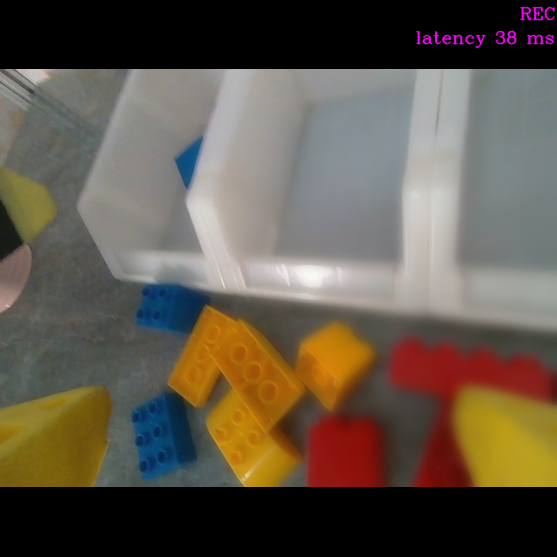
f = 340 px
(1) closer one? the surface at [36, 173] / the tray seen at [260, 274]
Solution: The tray seen at [260, 274]
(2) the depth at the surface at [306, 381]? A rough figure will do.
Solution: About 20 centimeters
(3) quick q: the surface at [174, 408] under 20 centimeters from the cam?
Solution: No
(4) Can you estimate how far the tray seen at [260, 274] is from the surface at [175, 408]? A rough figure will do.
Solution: About 12 centimeters
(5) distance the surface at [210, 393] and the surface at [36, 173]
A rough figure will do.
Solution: About 45 centimeters
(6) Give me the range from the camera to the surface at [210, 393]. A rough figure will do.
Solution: About 24 centimeters
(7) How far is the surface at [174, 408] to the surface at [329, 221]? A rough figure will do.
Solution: About 17 centimeters
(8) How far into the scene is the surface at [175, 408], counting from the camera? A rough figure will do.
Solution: About 24 centimeters
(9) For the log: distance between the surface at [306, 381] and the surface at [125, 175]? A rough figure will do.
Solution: About 21 centimeters
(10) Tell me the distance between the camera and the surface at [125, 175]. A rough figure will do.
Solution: About 27 centimeters
